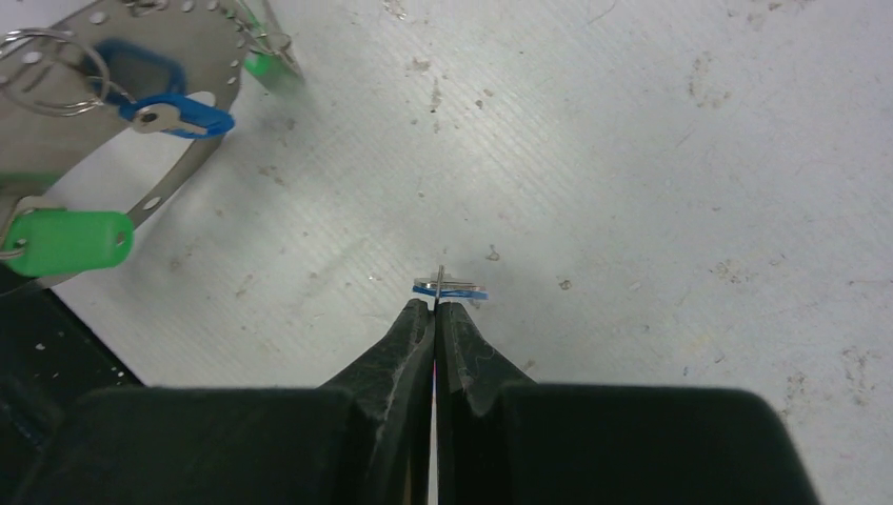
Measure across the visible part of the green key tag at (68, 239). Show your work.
Physical size ≈ 2.1 cm
Edge pixels: (68, 210), (68, 273)
Size in the image = 273 - 210 = 63 px
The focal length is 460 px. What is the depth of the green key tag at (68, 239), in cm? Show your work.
Depth = focal length * physical size / size in the image = 460 * 2.1 / 63 = 15.3 cm
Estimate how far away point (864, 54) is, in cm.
20.2
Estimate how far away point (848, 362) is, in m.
0.213
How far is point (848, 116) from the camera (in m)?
0.204
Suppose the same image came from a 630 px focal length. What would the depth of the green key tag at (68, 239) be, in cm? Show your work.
Depth = focal length * physical size / size in the image = 630 * 2.1 / 63 = 21.0 cm
